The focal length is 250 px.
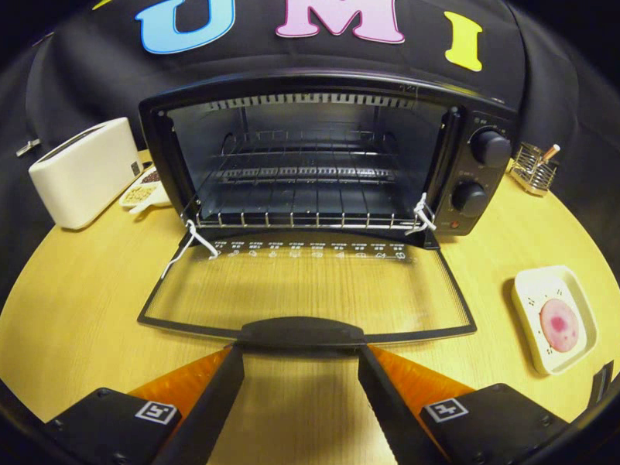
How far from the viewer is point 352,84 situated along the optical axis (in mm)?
161

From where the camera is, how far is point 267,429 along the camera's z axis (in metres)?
0.137

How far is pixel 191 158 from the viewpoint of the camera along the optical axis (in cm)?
23.7

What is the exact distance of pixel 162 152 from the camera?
20.5cm

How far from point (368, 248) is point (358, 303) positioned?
82 millimetres

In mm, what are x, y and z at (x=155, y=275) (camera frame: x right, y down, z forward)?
(-189, 57, 265)

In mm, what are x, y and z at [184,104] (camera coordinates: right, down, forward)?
(-103, -127, 170)

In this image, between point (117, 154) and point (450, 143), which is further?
point (117, 154)

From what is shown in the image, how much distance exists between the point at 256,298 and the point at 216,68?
0.690 metres

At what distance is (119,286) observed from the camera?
0.249 m

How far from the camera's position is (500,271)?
0.250m

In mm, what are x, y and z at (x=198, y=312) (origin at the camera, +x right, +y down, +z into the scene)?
(-110, 89, 222)

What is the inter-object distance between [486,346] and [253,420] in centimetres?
23.0

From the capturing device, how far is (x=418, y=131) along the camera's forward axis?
254 millimetres

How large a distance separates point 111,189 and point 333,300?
45.4cm

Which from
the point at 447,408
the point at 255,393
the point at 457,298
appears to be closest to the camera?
the point at 447,408

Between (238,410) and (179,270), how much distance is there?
0.188 m

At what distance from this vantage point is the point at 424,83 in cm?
15.6

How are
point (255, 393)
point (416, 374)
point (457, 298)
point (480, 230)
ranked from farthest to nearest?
point (480, 230)
point (457, 298)
point (255, 393)
point (416, 374)

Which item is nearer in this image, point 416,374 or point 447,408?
point 447,408

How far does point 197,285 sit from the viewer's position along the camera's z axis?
248mm

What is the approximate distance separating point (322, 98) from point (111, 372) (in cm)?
35.4
